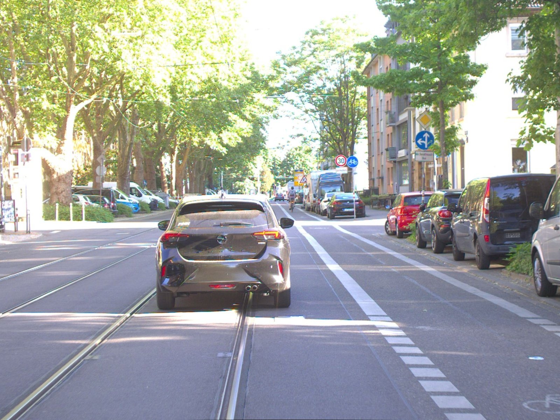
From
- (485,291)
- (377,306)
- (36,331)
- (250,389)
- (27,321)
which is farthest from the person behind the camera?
(485,291)

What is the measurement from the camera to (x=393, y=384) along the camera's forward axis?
9443 millimetres

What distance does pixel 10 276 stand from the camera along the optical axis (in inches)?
865

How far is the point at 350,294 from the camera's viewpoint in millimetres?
17244

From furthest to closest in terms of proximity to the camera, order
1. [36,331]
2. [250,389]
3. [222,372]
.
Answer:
[36,331]
[222,372]
[250,389]

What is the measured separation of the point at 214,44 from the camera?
6577 cm

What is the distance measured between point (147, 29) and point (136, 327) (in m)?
47.5

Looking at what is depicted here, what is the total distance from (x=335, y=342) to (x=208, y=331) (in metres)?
1.53

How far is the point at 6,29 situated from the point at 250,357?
60183 millimetres

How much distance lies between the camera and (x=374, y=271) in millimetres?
22541

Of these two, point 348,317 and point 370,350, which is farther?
point 348,317

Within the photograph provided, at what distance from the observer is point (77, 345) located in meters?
11.8

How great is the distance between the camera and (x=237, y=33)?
6845 cm

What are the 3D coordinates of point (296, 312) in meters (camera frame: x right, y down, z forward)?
(0.20, 1.25, 14.67)

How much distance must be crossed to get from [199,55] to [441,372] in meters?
56.9

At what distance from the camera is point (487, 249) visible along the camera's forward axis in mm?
22892

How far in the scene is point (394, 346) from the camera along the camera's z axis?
38.1 ft

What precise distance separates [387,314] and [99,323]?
347 centimetres

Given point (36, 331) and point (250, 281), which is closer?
point (36, 331)

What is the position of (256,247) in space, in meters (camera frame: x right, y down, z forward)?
(-0.29, 0.44, 14.40)

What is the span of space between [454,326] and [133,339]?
371 cm

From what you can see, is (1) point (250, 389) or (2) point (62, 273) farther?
(2) point (62, 273)

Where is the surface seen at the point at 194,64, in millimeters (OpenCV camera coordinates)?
(-4716, -7992, 66388)
